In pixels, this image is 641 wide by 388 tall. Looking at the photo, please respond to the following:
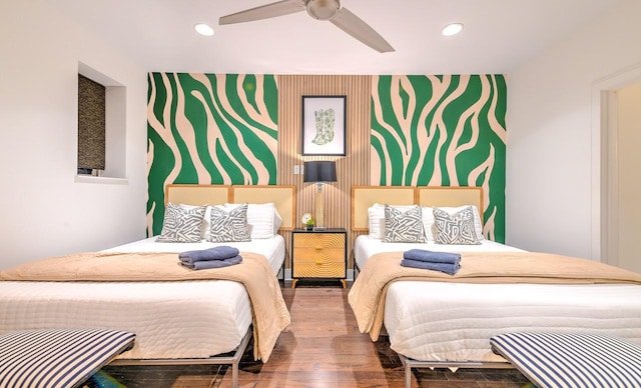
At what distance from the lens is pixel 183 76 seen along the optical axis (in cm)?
394

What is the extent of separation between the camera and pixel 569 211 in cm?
293

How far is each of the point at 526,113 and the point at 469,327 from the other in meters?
2.98

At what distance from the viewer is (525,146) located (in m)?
3.58

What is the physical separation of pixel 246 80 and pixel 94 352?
3378 millimetres

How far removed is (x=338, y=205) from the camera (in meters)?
3.96

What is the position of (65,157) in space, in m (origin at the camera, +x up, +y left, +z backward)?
(0.31, 2.13, -2.64)

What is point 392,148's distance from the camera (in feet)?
13.1

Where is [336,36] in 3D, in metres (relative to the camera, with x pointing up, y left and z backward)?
(1.47, -0.14, -2.95)

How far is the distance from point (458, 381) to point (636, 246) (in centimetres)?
248

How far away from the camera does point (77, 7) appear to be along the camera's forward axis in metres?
2.52

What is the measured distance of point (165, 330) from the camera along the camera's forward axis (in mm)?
1562

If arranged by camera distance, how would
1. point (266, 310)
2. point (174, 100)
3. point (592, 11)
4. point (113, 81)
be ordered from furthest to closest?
point (174, 100) → point (113, 81) → point (592, 11) → point (266, 310)

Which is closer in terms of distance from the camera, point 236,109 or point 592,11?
point 592,11

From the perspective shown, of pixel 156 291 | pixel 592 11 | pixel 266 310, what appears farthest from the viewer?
pixel 592 11

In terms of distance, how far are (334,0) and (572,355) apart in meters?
1.97

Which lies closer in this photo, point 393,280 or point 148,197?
point 393,280

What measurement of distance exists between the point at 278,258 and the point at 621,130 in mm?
3554

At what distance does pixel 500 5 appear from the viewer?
2.42 meters

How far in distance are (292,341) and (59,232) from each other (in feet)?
6.90

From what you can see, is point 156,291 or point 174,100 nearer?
point 156,291

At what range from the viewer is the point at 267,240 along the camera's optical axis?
3.35m

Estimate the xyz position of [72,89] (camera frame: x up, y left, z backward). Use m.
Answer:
(0.90, 2.13, -2.71)
